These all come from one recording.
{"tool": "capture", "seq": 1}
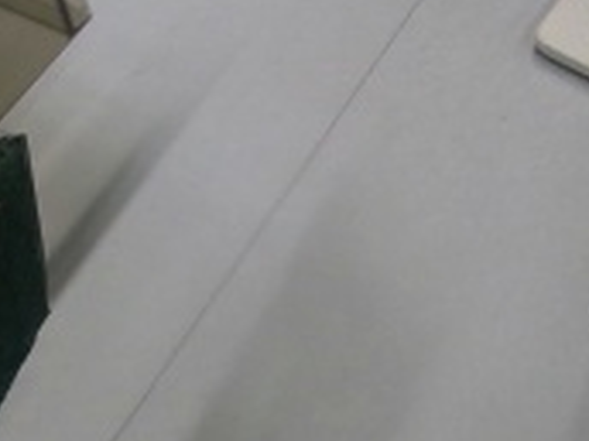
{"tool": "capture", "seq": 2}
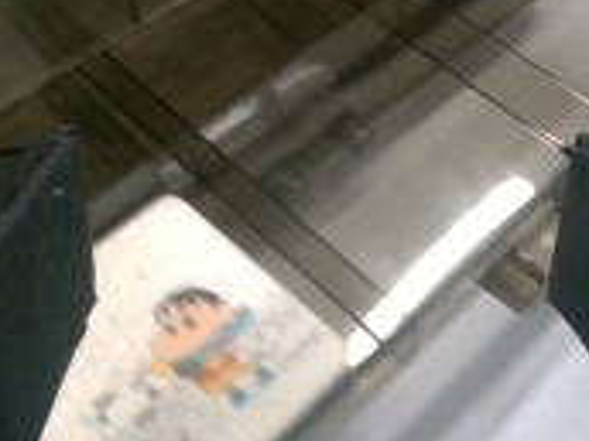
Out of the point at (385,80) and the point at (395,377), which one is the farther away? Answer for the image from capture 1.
point at (385,80)
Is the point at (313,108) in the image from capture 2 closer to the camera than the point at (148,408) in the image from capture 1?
No.
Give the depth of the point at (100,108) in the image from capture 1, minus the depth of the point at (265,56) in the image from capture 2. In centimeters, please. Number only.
-4.5
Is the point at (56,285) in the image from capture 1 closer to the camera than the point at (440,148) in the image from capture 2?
Yes.
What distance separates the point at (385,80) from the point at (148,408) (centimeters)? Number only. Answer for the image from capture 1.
10.4
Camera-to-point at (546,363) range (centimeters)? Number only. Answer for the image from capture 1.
16.1
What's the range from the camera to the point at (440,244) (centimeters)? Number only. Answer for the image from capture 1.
17.5
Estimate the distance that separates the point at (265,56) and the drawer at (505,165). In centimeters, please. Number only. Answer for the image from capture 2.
8.2
